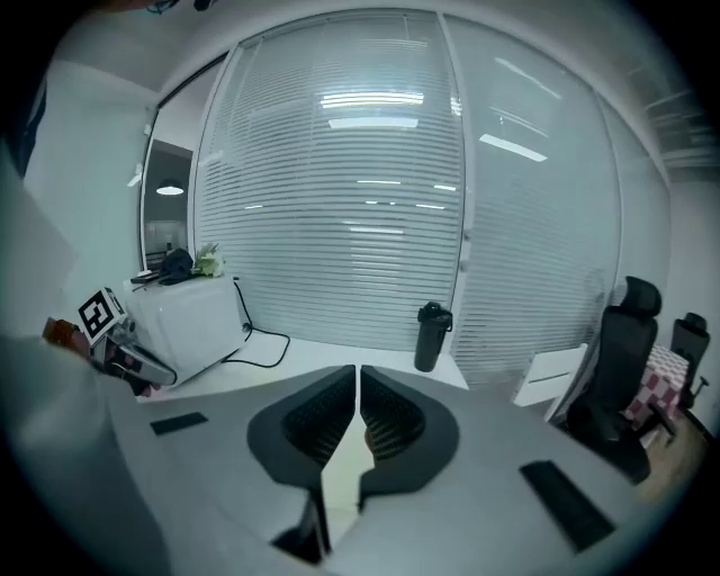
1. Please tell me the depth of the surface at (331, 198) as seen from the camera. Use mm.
502
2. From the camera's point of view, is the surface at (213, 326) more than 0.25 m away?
yes
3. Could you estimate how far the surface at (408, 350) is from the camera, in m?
0.569
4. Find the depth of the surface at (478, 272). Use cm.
49.5
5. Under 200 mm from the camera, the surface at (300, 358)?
no
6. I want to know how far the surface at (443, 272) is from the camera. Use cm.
51.7
